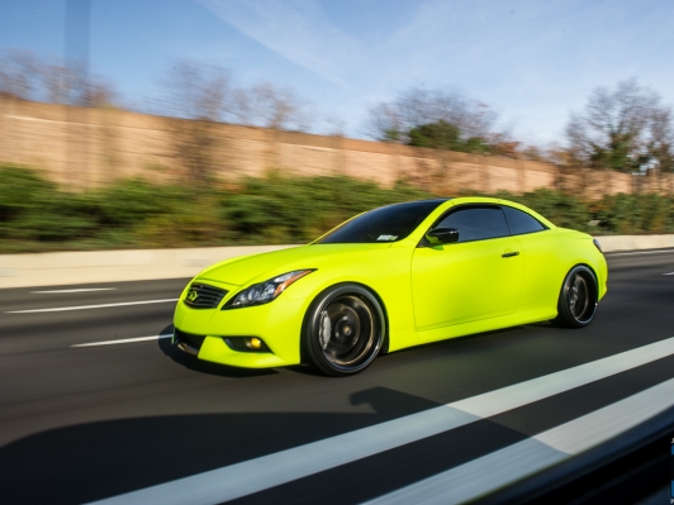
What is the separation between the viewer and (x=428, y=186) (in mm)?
25178

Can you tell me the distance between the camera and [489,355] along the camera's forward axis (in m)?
5.33

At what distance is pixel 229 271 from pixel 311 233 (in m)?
12.7

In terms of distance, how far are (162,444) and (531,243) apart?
160 inches

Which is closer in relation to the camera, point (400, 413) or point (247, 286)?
point (400, 413)

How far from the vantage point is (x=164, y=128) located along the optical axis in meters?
18.3

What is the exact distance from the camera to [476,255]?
18.0 feet

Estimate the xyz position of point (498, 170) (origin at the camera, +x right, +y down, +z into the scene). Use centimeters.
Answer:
(713, -364, 2761)

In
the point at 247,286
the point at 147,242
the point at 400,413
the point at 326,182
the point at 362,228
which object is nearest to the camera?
the point at 400,413

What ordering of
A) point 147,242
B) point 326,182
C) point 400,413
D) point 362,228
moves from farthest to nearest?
point 326,182 > point 147,242 > point 362,228 > point 400,413

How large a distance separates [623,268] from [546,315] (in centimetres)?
921

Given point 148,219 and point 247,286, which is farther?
point 148,219

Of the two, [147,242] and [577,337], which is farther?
[147,242]

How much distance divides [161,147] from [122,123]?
127 centimetres

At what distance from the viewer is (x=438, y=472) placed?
2878 mm

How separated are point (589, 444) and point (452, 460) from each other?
718mm

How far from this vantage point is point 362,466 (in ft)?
9.71

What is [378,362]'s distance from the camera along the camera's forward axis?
509 centimetres

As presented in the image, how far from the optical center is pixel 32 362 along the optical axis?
214 inches

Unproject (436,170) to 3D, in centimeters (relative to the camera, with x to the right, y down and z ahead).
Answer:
(404, -334, 2541)

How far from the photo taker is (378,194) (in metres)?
19.7

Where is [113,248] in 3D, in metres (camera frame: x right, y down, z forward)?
(-5.08, -0.09, 14.33)

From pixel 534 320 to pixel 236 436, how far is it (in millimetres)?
3554
